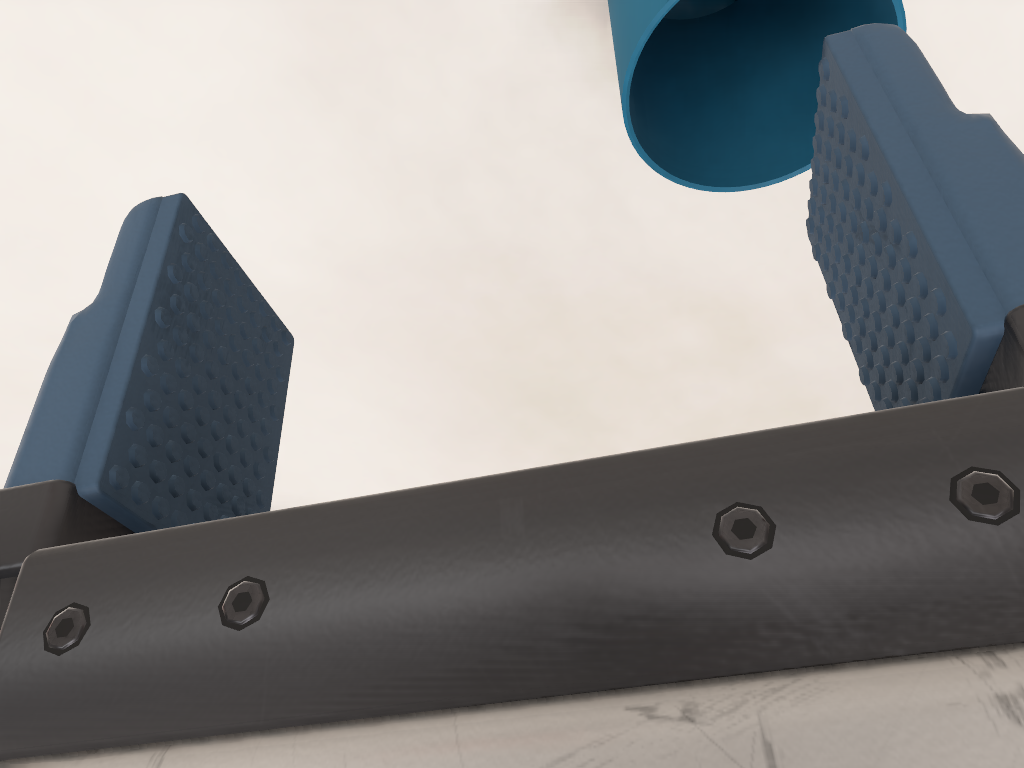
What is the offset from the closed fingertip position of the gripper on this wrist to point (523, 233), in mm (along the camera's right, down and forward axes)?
(5, -41, 230)

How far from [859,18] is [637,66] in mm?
62

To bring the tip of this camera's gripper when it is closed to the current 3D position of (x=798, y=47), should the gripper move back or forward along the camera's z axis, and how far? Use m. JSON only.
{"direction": "forward", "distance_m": 0.110}

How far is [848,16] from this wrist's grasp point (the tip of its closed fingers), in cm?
14.8

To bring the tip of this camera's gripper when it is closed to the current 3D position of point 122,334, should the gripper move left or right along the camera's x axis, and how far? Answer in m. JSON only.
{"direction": "left", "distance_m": 0.052}

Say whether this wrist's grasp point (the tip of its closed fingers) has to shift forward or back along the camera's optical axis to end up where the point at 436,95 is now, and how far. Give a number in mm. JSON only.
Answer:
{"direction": "forward", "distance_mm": 170}

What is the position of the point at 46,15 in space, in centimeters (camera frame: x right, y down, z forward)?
(-15.7, -12.4, 26.6)

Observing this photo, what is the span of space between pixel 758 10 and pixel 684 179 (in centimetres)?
7.8

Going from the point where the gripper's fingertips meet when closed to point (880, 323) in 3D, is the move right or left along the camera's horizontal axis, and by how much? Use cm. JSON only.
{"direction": "right", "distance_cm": 4.8}

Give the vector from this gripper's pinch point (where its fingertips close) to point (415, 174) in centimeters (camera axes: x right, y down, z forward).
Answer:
(-4.0, -5.9, 20.0)

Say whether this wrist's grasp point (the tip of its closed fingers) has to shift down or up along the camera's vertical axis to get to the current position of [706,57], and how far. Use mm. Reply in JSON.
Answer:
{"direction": "up", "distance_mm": 79}

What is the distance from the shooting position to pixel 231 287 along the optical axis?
129 mm

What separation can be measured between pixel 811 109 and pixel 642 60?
5.4cm

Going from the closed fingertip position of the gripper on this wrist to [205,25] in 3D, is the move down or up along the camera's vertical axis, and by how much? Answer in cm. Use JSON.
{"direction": "up", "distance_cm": 9.6}

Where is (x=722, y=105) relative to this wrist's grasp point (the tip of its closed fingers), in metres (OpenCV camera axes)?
(0.066, -0.059, 0.117)

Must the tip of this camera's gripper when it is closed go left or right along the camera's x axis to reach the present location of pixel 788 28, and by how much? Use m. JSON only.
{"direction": "right", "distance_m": 0.085}

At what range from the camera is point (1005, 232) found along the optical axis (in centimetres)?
7.9

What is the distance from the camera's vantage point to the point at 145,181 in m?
0.32

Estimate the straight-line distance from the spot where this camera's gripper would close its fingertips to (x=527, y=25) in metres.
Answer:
0.18

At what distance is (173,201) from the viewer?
0.393 feet
